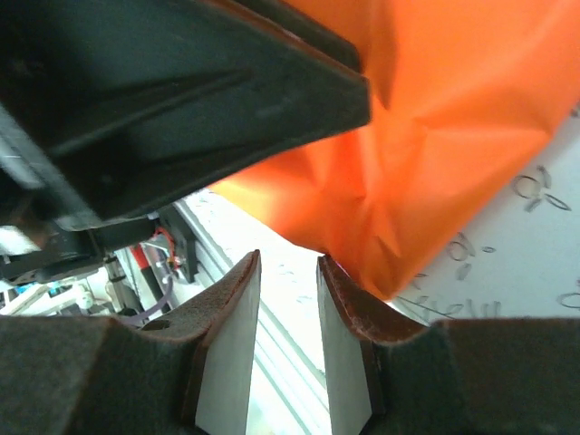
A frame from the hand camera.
### Which one is more in the foreground, the point at [375, 283] or the point at [216, 70]?
the point at [216, 70]

### Report the depth value at the point at [442, 52].
8.6 centimeters

### Is the point at [517, 295] nearer to the point the photo was taken from than the point at [184, 217]?
yes

### Depth order question: does the point at [554, 81] come after the point at [388, 159] going away from the camera?
no

